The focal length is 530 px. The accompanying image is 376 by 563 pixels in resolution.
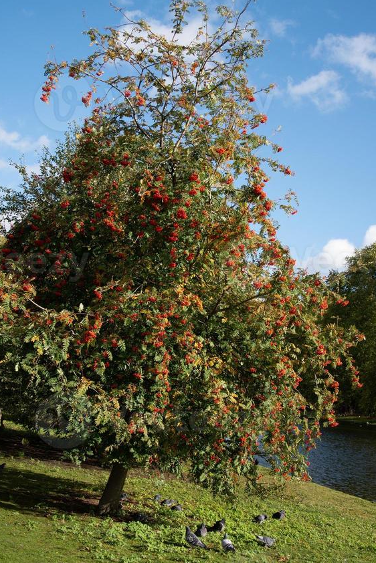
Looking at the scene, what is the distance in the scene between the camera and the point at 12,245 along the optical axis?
12974 mm

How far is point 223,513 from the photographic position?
15.8m

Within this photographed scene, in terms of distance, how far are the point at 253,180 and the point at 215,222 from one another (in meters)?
1.23

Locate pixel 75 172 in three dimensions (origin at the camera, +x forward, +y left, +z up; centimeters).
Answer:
(1271, 273, 264)

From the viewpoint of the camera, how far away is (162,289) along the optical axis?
10936mm

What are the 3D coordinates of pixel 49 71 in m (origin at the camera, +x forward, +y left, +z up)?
(12.44, 3.29, 5.00)

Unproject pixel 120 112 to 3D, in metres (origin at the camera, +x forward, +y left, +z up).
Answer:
(12.99, 1.67, 4.20)

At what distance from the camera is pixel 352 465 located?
105ft

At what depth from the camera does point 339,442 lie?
40969 mm

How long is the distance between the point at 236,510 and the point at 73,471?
5982mm

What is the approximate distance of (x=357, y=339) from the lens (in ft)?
39.5

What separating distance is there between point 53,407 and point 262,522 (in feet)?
24.9

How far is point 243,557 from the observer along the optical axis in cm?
1141

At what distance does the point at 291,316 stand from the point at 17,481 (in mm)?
9785

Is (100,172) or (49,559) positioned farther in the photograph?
(100,172)

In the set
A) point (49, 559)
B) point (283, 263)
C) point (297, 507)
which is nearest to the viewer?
point (49, 559)

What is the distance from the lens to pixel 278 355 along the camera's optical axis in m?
11.2

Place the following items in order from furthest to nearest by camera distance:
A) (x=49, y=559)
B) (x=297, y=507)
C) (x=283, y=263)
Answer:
(x=297, y=507)
(x=283, y=263)
(x=49, y=559)

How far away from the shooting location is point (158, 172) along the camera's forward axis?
1106 centimetres

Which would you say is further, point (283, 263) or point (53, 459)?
point (53, 459)

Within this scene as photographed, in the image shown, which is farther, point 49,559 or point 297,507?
point 297,507

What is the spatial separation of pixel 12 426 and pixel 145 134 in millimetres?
18786

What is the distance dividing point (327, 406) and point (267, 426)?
1687 mm
